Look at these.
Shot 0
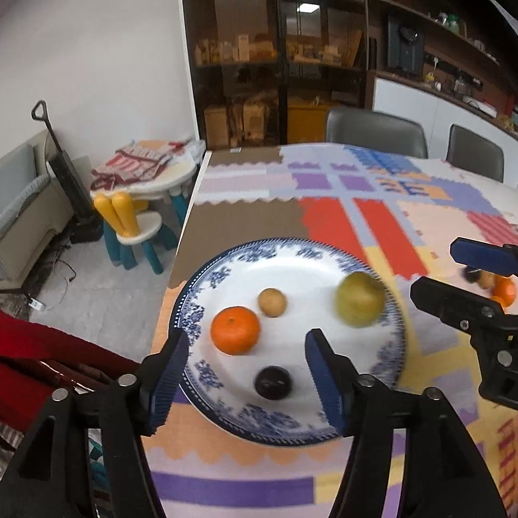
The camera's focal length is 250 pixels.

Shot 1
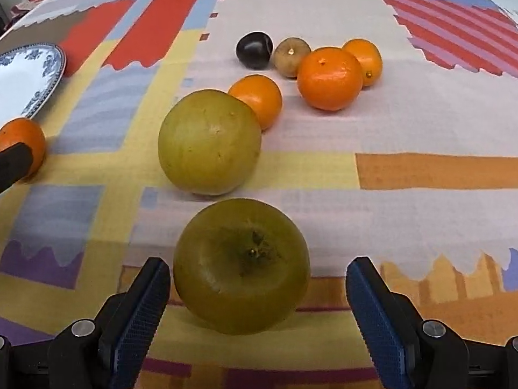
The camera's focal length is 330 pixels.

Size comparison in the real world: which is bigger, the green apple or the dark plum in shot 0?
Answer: the green apple
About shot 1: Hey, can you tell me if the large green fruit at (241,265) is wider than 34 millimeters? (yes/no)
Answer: yes
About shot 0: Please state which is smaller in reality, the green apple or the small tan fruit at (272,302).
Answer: the small tan fruit
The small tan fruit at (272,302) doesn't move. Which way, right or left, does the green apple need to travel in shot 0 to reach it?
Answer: left
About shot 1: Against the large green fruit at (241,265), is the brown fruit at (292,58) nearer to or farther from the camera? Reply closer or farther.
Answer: farther
